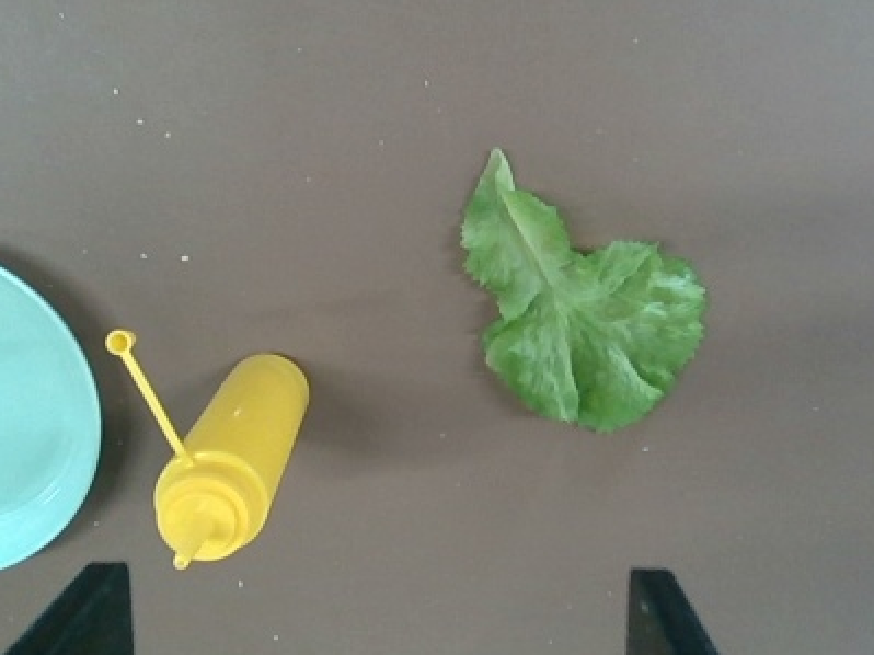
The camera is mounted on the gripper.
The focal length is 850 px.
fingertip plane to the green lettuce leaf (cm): 31.0
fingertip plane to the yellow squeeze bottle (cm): 17.4
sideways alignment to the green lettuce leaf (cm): 9.9 right
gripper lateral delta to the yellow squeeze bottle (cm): 7.7 left
